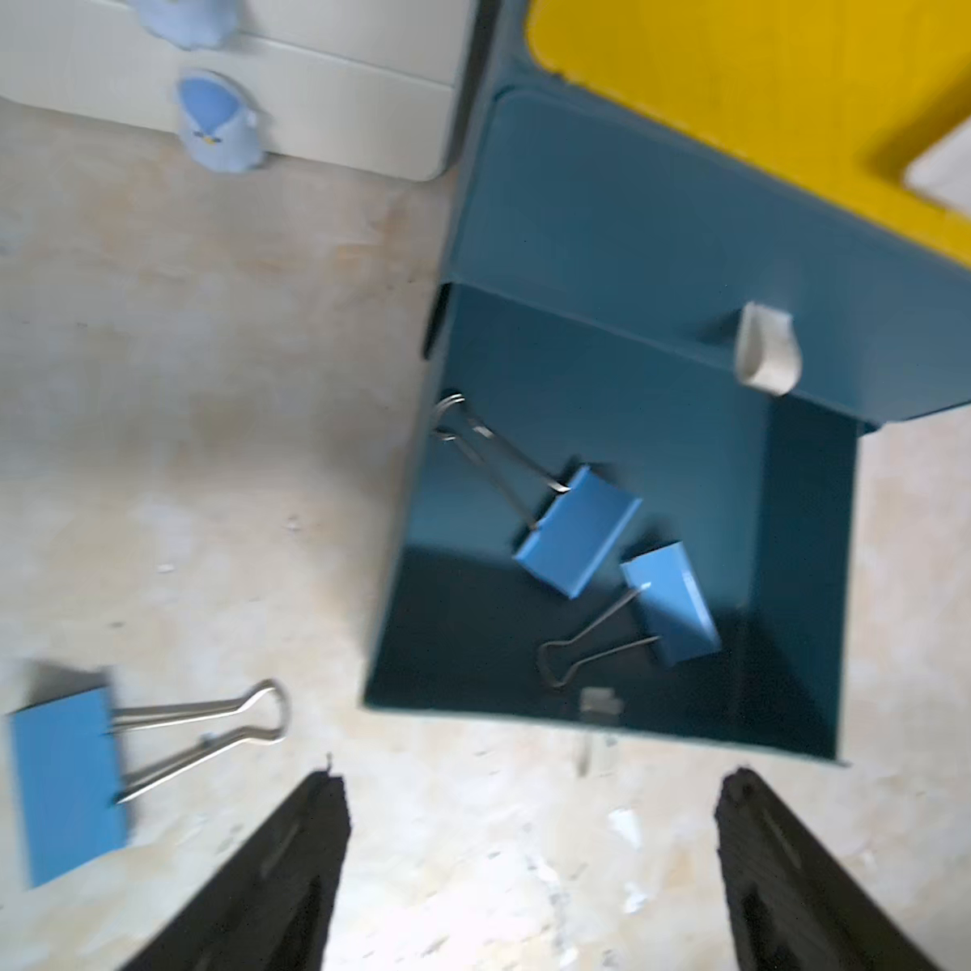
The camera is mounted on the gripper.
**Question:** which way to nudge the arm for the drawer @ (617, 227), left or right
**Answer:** Right

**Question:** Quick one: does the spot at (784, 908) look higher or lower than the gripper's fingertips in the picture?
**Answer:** Lower

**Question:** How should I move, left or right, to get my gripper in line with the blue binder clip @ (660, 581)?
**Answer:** Right

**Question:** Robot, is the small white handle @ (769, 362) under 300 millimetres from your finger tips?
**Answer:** Yes

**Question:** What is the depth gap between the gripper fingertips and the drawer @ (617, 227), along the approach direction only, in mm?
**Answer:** 90 millimetres

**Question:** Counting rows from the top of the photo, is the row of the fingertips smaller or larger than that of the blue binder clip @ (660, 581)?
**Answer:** Larger

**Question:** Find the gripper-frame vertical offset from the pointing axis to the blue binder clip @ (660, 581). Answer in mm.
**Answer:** Down 66 millimetres

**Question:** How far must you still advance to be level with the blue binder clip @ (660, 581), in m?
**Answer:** 0.150 metres

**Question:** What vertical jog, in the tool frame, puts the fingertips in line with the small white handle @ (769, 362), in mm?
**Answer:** Up 49 millimetres

